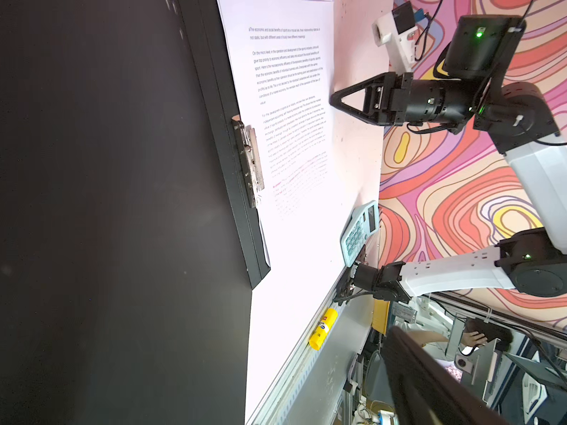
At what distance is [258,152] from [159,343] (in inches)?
8.17

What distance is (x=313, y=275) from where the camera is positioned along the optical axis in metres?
0.48

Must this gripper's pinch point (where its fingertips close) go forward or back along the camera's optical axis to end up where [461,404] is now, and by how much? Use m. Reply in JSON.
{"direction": "back", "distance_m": 0.031}

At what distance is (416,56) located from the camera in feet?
2.19

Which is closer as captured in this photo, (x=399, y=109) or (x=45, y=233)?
(x=45, y=233)

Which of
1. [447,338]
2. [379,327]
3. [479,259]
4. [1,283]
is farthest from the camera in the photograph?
[379,327]

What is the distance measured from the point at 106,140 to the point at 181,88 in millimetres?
70

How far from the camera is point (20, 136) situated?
0.12 m

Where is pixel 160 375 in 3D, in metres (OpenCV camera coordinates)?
(-0.117, 0.145, 0.220)

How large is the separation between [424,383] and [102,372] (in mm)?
218

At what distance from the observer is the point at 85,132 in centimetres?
14.1

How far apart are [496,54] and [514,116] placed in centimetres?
7.9

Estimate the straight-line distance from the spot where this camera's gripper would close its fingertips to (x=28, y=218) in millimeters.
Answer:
150

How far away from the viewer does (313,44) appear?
0.34m

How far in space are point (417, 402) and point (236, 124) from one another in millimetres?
236

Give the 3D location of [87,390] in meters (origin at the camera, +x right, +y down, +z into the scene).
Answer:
(-0.146, 0.124, 0.169)

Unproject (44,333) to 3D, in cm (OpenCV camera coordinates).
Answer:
(-15.2, 7.2, 14.2)

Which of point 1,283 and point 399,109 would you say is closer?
point 1,283

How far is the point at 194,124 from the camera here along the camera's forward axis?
0.20 meters

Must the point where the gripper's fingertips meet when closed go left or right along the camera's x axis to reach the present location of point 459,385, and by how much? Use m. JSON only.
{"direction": "right", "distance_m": 0.056}

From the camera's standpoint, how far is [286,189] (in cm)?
34.1

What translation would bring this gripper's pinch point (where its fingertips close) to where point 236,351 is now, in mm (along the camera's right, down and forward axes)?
(-56, 123, 220)

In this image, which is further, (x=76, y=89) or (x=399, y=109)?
(x=399, y=109)

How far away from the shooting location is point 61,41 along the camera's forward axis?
125mm

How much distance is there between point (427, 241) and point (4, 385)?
0.98 metres

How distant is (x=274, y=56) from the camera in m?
0.27

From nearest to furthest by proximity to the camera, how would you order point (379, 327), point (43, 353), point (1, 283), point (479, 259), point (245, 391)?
point (1, 283) → point (43, 353) → point (245, 391) → point (479, 259) → point (379, 327)
